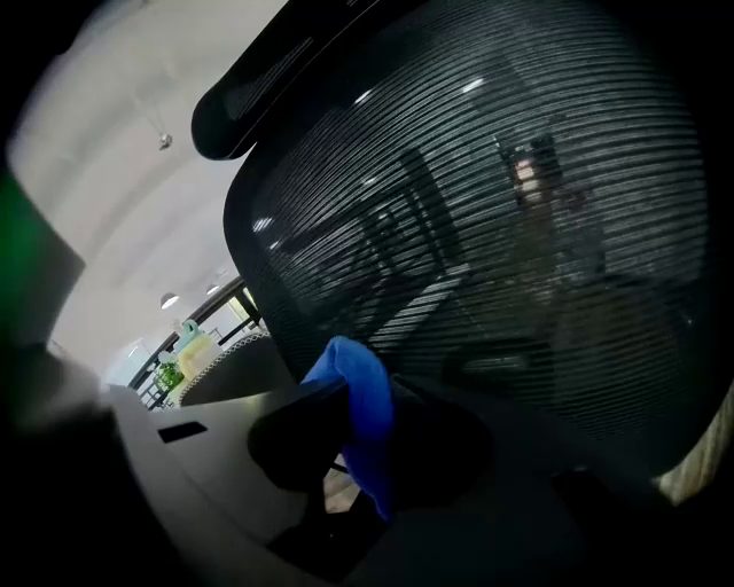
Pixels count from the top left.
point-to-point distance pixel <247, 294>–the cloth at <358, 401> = 1048 mm.
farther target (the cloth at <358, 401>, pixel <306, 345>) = Pixel <306, 345>.
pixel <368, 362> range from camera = 95 mm.
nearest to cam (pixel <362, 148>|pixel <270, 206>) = Pixel <362, 148>.
